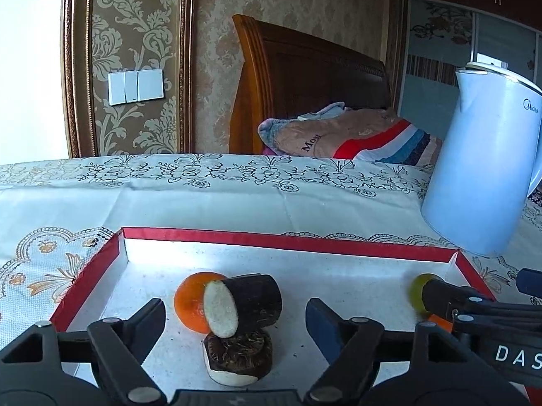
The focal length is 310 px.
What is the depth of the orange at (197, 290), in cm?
20.5
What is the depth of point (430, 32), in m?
2.405
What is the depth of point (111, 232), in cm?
30.3
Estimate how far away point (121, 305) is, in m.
0.217
